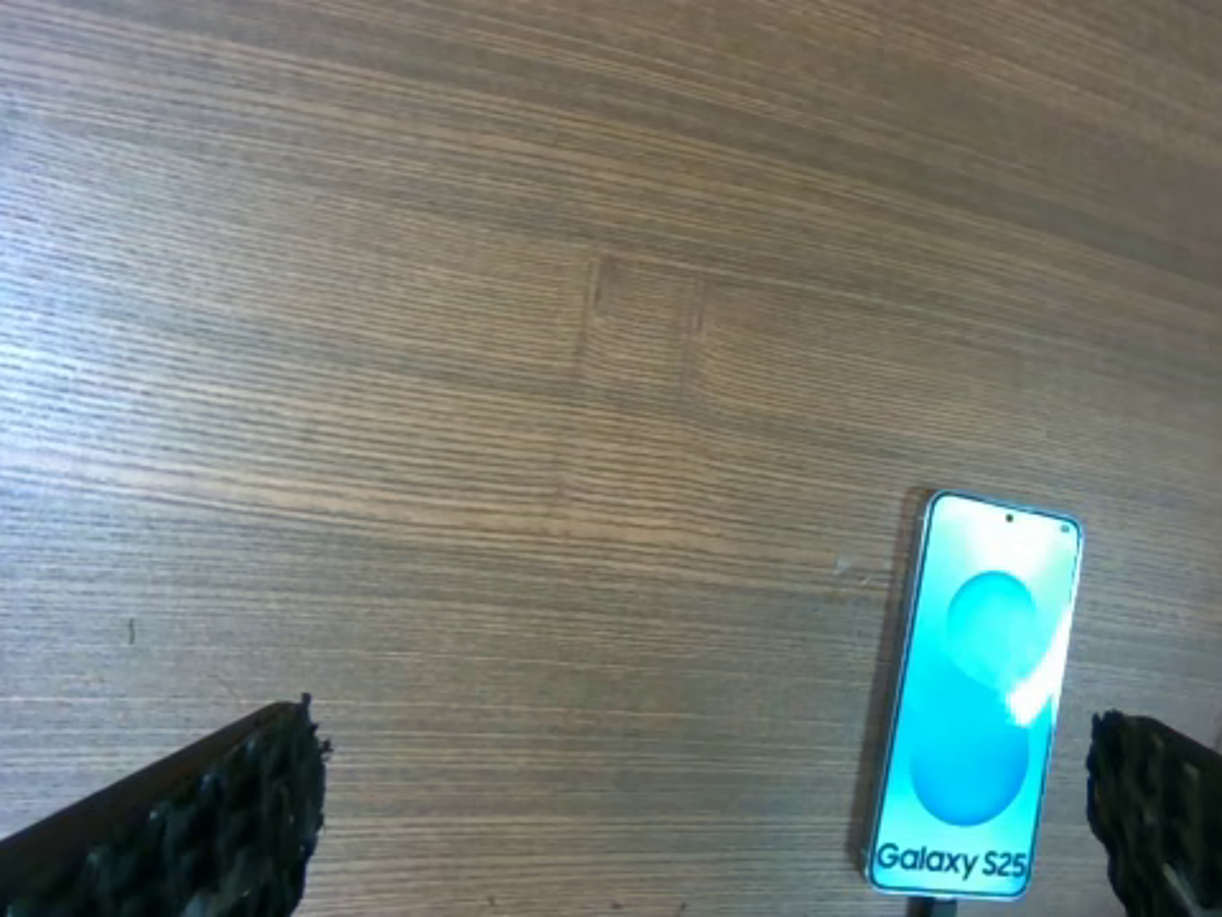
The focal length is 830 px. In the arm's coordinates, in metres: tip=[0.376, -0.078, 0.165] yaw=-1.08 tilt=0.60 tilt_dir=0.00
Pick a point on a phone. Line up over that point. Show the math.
Phone: pixel (1001, 551)
Spot straight below the gripper: (546, 597)
Offset right in the image ≈ 0.168 m
Offset up in the image ≈ 0.015 m
Image right, in the arm's axes = (cos(yaw), sin(yaw)) = (cos(-1.08), sin(-1.08)) = (0.471, -0.882)
Image up, in the arm's axes = (-sin(yaw), cos(yaw)) = (0.882, 0.471)
Move = offset right * image right + offset up * image up = 0.168 * (0.471, -0.882) + 0.015 * (0.882, 0.471) = (0.092, -0.141) m
Goal = tip + move = (0.376, -0.078) + (0.092, -0.141) = (0.468, -0.219) m
Length of the move = sqrt(0.092^2 + (-0.141)^2) = 0.168 m
Already lined up (within 0.02 m)? 0.168 >= 0.02, so no
